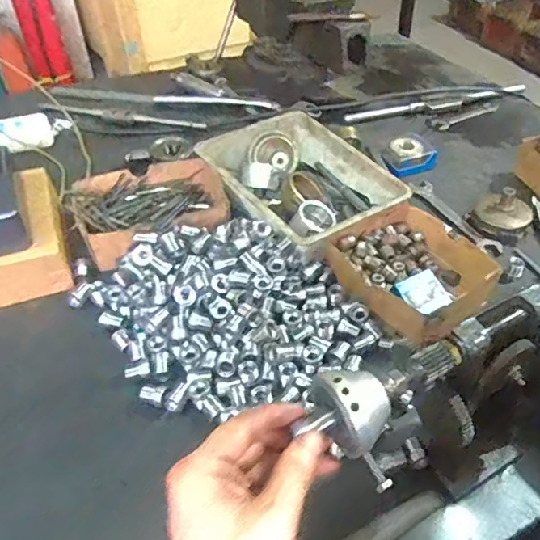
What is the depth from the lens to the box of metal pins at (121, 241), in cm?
66.8
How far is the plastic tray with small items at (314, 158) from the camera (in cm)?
68.8
